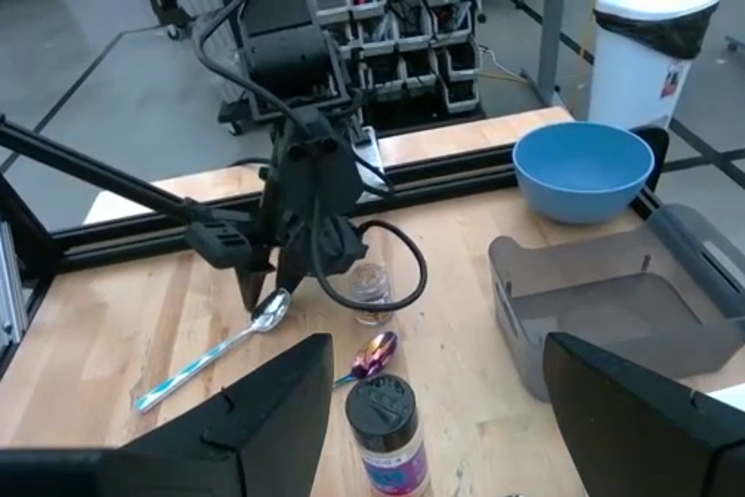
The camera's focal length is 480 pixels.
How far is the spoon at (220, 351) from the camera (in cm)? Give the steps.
True span ~ 17.3 cm
Endpoints: (144, 412), (290, 296)
Apparent span = sqrt((290 - 144)**2 + (412 - 296)**2) = 186 px
Distance = focal length * true span / apparent span = 480 * 17.3 / 186 = 44.6 cm
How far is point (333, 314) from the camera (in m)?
0.501
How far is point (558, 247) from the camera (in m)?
0.460
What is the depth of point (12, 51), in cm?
376.3
